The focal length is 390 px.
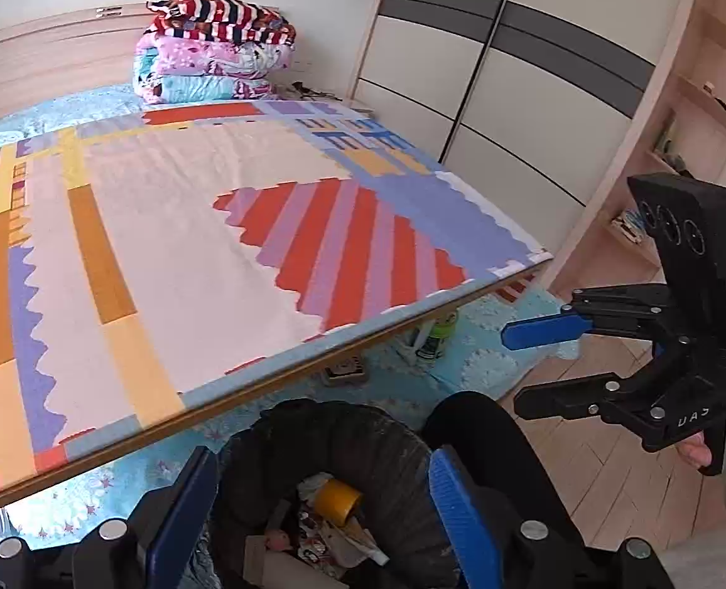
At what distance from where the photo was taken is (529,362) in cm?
78.7

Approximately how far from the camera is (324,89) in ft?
7.394

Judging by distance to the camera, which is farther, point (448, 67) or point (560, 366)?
point (448, 67)

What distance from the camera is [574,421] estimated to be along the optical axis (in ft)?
4.407

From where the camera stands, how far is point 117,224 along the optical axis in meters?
0.272

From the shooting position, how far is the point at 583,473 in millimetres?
1160

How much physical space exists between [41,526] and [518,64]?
2.254 metres

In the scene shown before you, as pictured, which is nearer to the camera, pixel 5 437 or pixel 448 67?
pixel 5 437

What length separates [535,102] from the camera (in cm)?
158.1

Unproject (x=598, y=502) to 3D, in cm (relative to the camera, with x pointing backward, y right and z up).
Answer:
(-108.1, 90.6, -71.4)

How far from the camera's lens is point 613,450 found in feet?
4.253

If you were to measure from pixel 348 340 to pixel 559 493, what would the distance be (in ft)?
4.085

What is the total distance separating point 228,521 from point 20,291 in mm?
247

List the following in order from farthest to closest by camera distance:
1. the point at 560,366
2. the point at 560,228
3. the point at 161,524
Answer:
the point at 560,228
the point at 560,366
the point at 161,524

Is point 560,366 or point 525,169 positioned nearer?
point 560,366

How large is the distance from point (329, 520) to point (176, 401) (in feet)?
0.958

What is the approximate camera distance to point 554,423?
130.3 cm

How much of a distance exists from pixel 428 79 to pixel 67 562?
2359 millimetres

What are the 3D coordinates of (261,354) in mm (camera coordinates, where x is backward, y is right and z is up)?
(-223, -60, -35)

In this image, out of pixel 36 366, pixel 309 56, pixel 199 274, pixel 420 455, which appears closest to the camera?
pixel 36 366

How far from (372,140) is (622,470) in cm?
157.0

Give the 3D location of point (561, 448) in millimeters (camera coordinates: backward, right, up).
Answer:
(-1217, 755, -537)

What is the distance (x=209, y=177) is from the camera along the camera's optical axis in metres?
0.361
